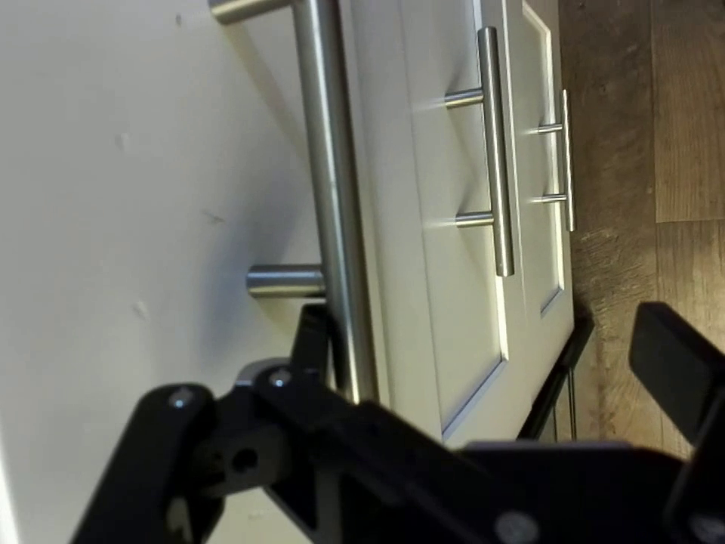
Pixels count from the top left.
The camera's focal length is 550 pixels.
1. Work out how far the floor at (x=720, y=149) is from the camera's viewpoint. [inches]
29.8
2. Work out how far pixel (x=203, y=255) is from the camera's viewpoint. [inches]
6.4
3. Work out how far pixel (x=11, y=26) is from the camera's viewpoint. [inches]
4.7
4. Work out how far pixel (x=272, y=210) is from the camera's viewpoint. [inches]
7.5
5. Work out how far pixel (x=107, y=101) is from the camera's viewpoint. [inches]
5.5
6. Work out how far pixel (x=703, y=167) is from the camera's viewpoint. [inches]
30.3
